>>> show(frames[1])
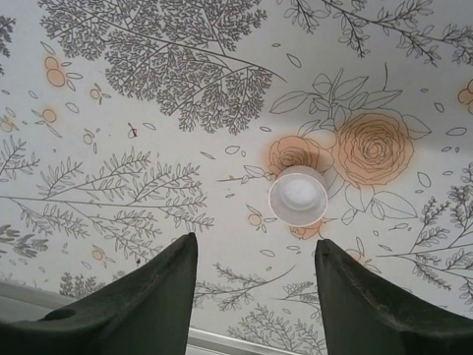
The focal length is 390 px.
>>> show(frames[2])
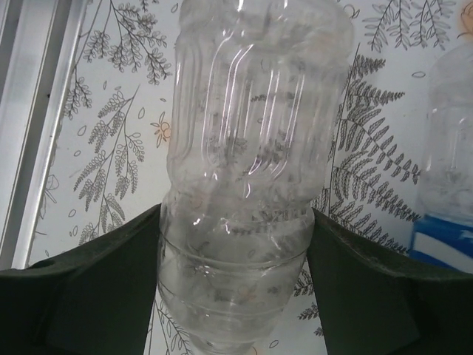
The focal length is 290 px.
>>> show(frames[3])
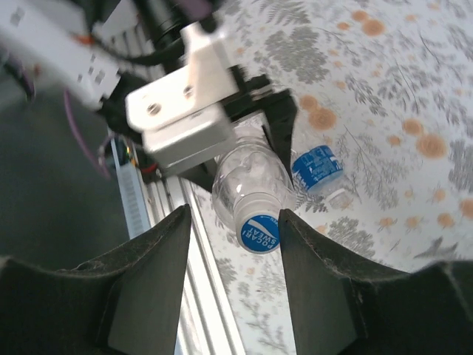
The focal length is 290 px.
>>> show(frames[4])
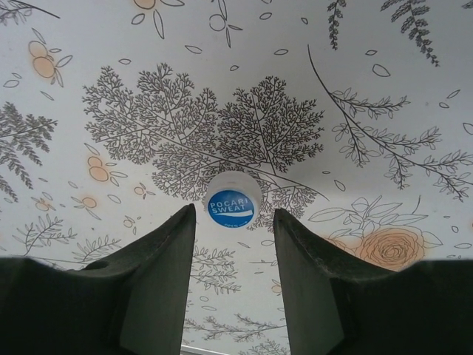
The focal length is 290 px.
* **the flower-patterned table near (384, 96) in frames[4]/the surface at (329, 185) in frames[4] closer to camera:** the flower-patterned table near (384, 96) in frames[4]
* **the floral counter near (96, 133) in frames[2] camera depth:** 16.6 centimeters
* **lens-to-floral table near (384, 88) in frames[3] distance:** 50.1 centimeters
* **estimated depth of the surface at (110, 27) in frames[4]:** 12.6 centimeters
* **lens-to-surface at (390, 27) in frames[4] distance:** 11.6 centimeters
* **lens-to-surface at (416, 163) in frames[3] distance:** 44.5 centimeters
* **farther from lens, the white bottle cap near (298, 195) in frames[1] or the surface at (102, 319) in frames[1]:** the white bottle cap near (298, 195) in frames[1]
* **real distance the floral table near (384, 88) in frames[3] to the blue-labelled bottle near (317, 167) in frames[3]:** 21.8 centimeters
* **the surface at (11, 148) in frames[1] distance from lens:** 25.5 centimeters
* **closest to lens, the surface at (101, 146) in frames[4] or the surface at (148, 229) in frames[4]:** the surface at (101, 146) in frames[4]
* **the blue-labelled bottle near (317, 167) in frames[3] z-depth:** 41.2 centimeters
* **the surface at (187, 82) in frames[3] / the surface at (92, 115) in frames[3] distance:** 56.7 centimeters
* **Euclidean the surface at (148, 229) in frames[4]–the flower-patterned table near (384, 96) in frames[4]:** 15.2 centimeters
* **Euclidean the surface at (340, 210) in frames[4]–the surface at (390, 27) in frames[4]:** 9.3 centimeters
